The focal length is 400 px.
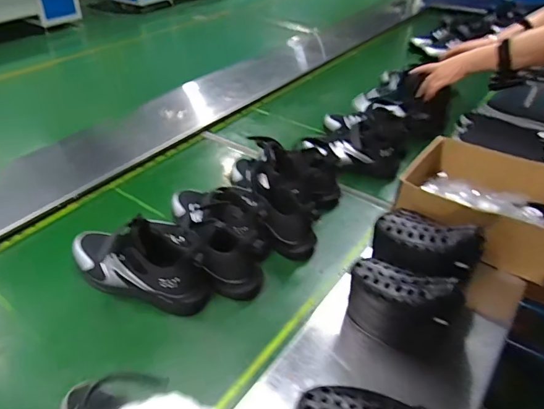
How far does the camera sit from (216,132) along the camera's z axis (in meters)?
1.159

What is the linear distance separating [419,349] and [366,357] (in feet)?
0.242

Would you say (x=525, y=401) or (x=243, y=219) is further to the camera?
(x=525, y=401)

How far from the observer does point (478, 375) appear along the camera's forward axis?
567mm

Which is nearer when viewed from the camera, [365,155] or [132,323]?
[132,323]

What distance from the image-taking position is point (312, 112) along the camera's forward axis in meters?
1.427

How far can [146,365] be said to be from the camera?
1.830 feet

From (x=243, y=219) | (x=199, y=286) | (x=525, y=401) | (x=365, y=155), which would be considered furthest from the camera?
(x=525, y=401)

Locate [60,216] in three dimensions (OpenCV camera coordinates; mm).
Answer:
(-460, 24, 808)

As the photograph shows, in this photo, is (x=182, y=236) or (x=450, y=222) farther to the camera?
(x=450, y=222)

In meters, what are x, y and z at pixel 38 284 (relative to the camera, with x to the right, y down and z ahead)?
(-0.444, 0.150, 0.686)

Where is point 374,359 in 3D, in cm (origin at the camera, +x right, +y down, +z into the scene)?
(14.1, 21.8, 56.1)

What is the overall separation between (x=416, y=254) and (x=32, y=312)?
63.9 centimetres

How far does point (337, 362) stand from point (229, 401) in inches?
6.25

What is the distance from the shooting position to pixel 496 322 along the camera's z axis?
0.687 m

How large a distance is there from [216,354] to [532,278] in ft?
1.776

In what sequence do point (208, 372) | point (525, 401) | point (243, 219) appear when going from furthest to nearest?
point (525, 401) → point (243, 219) → point (208, 372)

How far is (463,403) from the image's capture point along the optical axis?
0.544 m

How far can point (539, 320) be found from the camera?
1.108 metres

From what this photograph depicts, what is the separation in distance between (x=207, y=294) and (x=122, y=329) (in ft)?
0.535

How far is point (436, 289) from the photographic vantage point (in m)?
0.491

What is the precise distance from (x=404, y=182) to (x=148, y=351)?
53.4 cm

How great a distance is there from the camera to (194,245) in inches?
24.38
